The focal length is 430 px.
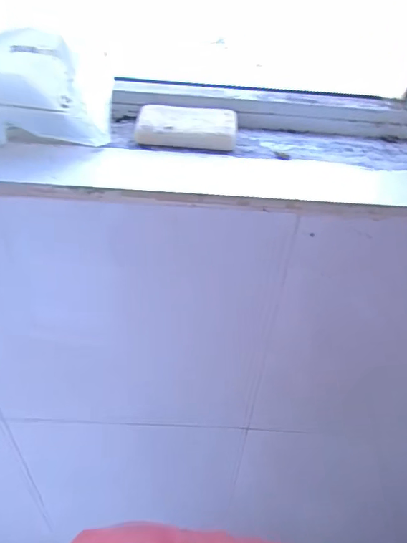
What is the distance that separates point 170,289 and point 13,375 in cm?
54.3

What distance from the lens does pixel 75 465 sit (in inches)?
54.49

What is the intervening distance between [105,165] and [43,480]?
131.4 cm

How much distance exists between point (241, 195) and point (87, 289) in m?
1.129

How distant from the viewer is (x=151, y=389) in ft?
4.648

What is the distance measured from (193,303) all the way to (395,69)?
1.100 m

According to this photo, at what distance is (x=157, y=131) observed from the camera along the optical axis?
36.8 centimetres

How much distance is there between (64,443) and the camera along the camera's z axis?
1388mm

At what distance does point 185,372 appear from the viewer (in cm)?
140.0

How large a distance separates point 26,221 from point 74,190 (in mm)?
1006

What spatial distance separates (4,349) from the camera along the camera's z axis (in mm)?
1234

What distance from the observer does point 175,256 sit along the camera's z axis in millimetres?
1425

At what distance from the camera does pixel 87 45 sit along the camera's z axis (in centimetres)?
39.1

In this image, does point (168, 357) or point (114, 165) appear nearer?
point (114, 165)

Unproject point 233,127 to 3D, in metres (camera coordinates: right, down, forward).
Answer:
(0.026, -0.129, 0.380)

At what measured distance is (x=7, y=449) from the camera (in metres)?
1.213

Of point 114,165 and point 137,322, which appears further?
point 137,322

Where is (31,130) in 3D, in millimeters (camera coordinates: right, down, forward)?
(-149, -122, 369)

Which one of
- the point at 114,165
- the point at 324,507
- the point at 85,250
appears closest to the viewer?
the point at 114,165

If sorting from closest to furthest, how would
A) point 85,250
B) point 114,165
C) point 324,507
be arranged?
1. point 114,165
2. point 324,507
3. point 85,250

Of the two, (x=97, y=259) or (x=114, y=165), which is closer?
(x=114, y=165)

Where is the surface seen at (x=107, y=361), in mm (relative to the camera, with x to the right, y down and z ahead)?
(-315, 296, 1408)

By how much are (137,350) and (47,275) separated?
379 mm
